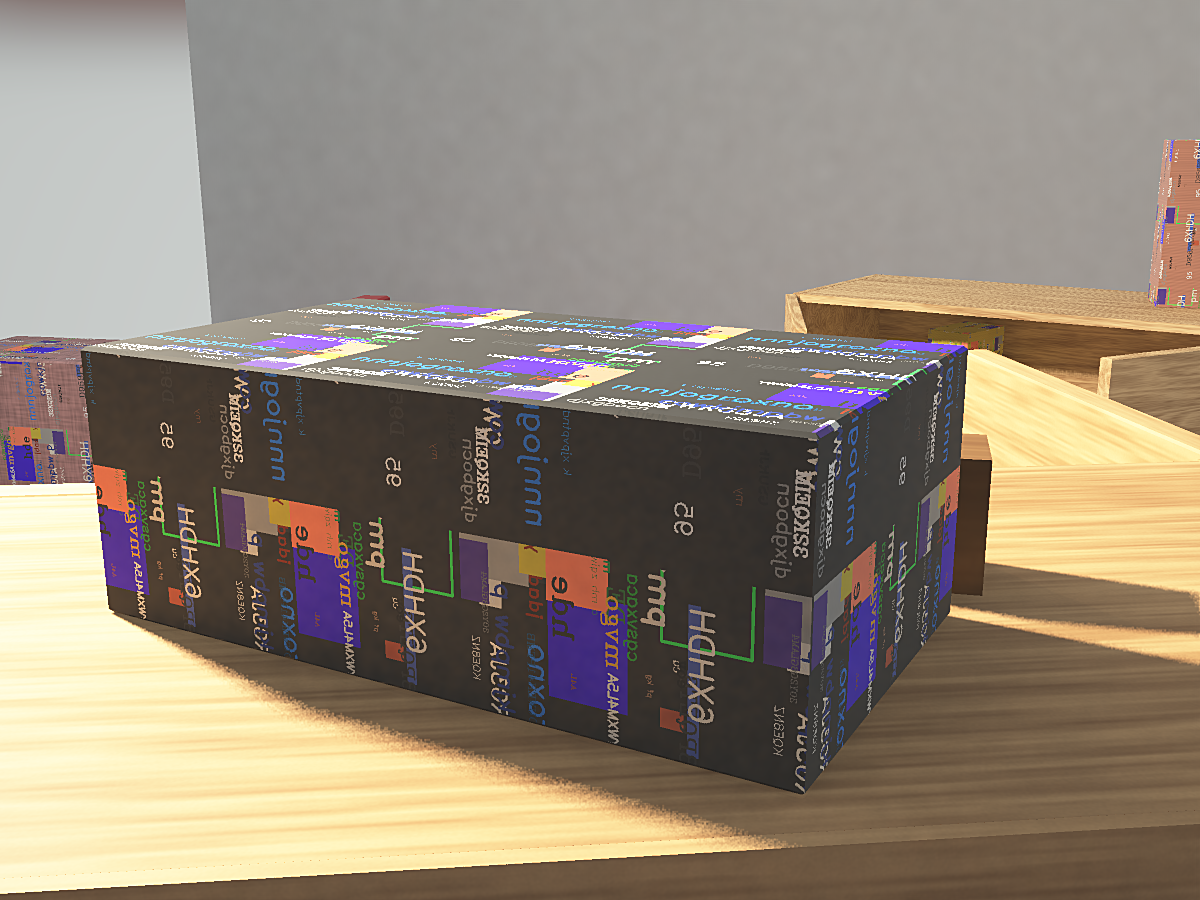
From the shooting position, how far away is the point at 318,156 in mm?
5312

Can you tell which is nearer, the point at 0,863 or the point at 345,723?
the point at 0,863

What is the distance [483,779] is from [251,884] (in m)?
0.043

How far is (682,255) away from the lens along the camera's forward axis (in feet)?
14.298

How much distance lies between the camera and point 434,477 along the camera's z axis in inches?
9.15

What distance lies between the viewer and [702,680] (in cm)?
21.3

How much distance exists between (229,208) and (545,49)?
194.6 centimetres

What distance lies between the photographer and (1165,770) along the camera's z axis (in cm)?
21.6

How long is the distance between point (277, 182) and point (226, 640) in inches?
217.54

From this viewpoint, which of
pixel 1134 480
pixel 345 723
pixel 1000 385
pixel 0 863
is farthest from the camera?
pixel 1000 385

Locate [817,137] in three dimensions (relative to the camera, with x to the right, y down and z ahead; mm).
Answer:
(689, -990, 3976)

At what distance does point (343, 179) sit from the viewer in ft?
17.234

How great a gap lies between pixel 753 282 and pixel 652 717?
4.075 meters

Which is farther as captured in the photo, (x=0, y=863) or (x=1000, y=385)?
(x=1000, y=385)

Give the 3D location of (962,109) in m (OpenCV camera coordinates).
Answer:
(1.066, -1.002, 3.692)

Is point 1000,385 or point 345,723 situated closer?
point 345,723

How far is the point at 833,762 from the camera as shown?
22.0 cm

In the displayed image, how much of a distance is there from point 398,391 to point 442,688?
0.192ft

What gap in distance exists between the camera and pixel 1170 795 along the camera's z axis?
0.208m

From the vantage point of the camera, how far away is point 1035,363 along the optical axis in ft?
5.873

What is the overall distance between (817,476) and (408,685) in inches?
3.88

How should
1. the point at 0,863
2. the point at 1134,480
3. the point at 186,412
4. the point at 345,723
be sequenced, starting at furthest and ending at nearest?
the point at 1134,480 > the point at 186,412 > the point at 345,723 > the point at 0,863

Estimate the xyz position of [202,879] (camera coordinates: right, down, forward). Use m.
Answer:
(-0.059, 0.064, 0.186)
